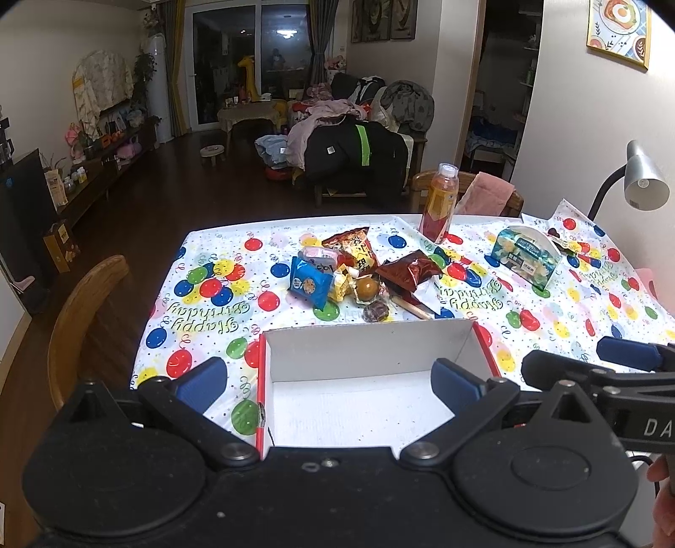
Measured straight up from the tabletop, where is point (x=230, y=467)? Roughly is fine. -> ~323 mm
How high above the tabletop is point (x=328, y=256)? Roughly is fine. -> ~61 mm
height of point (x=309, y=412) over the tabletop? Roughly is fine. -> ~0 mm
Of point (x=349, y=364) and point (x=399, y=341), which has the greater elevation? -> point (x=399, y=341)
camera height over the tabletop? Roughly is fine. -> ~388 mm
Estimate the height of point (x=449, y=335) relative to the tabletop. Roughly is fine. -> ~75 mm
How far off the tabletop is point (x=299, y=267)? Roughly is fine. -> ~52 mm
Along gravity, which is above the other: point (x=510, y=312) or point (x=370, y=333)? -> point (x=370, y=333)
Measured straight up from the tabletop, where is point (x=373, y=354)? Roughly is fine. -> ~49 mm
